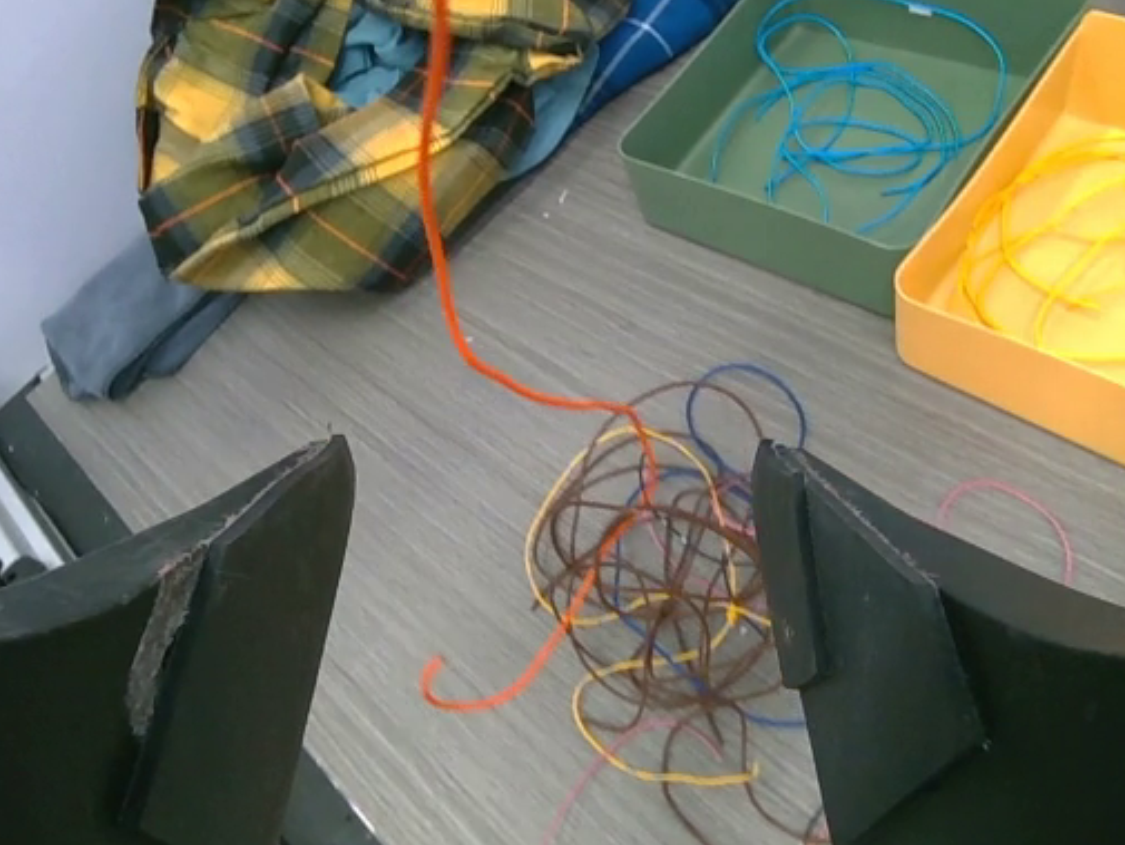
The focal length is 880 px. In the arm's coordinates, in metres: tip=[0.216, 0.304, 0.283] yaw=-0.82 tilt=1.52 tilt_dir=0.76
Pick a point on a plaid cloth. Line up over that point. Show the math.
Plaid cloth: pixel (277, 188)
Spot straight below the gripper: (755, 788)
Gap right in the picture ≈ -0.218 m
Gap up in the picture ≈ 0.306 m
Picture right, in the arm's axes = (cos(yaw), sin(yaw)) = (cos(-0.82), sin(-0.82)) = (0.682, -0.731)
Picture up, in the arm's axes = (-sin(yaw), cos(yaw)) = (0.731, 0.682)
Move = gap right * picture right + gap up * picture up = -0.218 * (0.682, -0.731) + 0.306 * (0.731, 0.682) = (0.075, 0.368) m
New position = tip + move = (0.216, 0.304) + (0.075, 0.368) = (0.291, 0.672) m
Length of the move = sqrt(0.075^2 + 0.368^2) = 0.376 m
Lined up before the move (within 0.02 m)? 0.376 >= 0.02, so no
